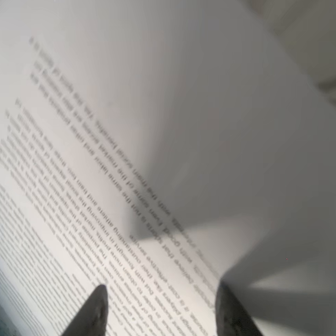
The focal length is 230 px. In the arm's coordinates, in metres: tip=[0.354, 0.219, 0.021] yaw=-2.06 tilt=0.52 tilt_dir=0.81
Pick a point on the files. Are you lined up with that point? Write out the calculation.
Files: at (130, 144)
Going straight down, the gripper lands at: (175, 274)
Offset right in the image ≈ -0.020 m
Offset up in the image ≈ 0.055 m
Image right, in the arm's axes = (cos(yaw), sin(yaw)) = (cos(-2.06), sin(-2.06)) = (-0.470, -0.883)
Image up, in the arm's axes = (-sin(yaw), cos(yaw)) = (0.883, -0.470)
Move = offset right · image right + offset up · image up = -0.020 · (-0.470, -0.883) + 0.055 · (0.883, -0.470) = (0.058, -0.008) m
New position = tip + move = (0.354, 0.219) + (0.058, -0.008) = (0.412, 0.211) m
Length of the move = √(0.058² + (-0.008)²) = 0.059 m
Lined up (within 0.02 m)? 0.059 ≥ 0.02, so no
